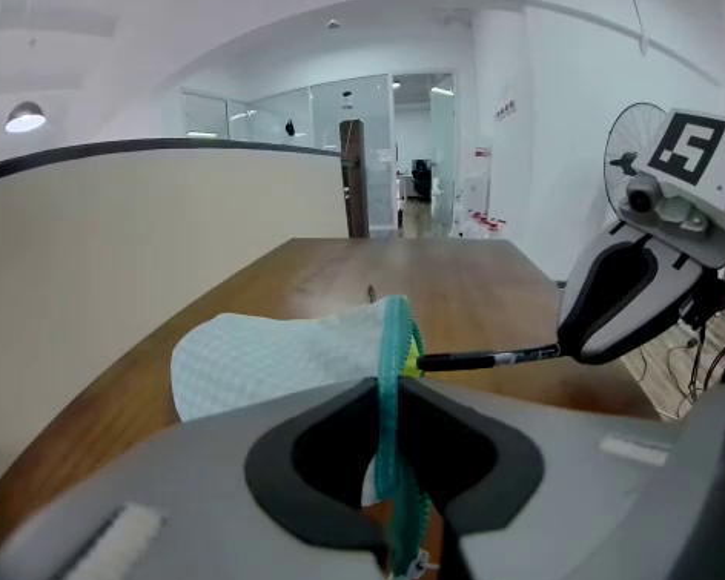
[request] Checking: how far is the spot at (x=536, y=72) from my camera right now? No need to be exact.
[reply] Approx. 33 inches.
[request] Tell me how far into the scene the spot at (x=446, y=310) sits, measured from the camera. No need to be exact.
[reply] Approx. 11 inches.
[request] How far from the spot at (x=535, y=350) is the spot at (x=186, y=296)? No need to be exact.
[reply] Approx. 18 inches.
